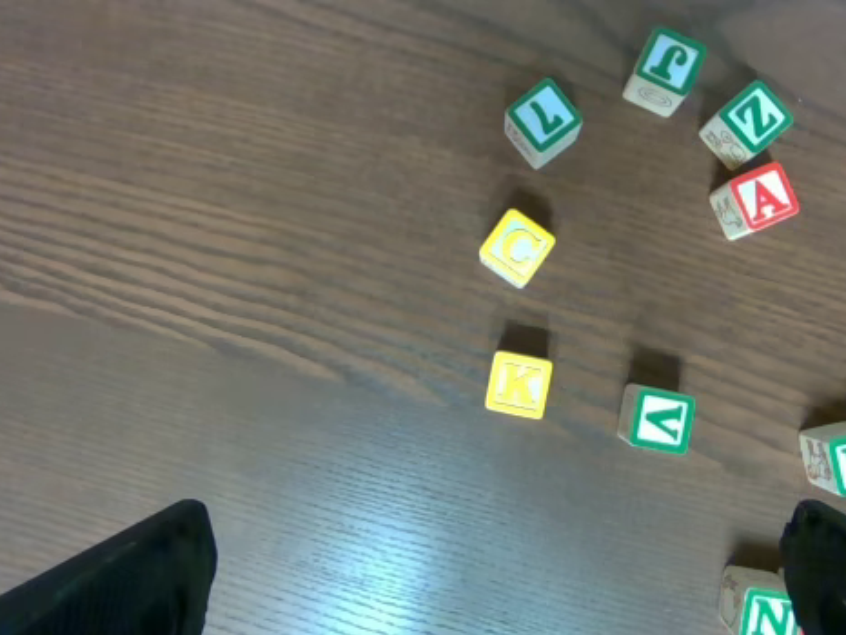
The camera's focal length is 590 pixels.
**Question:** Does the end effector need a leftward or rightward shift to align with the yellow-faced cube at (518, 245)?
(A) left
(B) right
**Answer:** B

**Question:** By how much should the gripper move forward to bring its tips level with the yellow-faced cube at (518, 245)?
(A) 75 mm
(B) 108 mm
(C) 154 mm
(D) 221 mm
**Answer:** D

